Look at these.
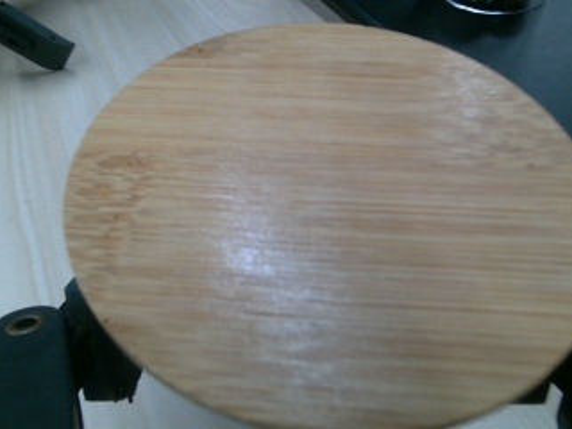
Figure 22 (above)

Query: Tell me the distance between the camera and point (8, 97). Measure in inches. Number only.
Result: 8.5
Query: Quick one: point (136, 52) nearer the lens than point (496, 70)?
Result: nope
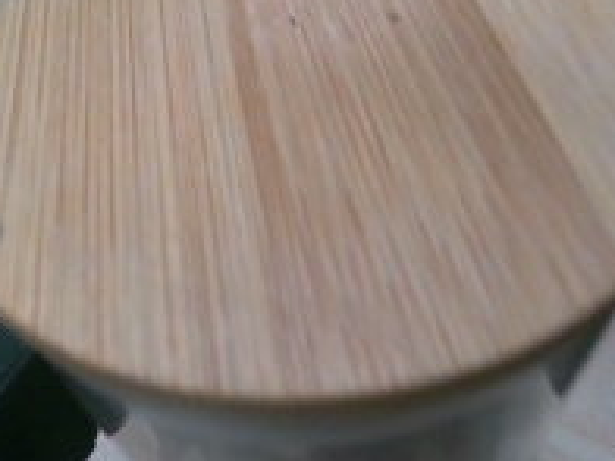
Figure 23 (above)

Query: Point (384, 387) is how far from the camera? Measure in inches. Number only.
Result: 2.1
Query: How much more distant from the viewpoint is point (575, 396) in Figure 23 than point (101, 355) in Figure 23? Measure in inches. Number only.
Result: 2.9
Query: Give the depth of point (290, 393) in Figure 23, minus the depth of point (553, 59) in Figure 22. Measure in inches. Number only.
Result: -6.0
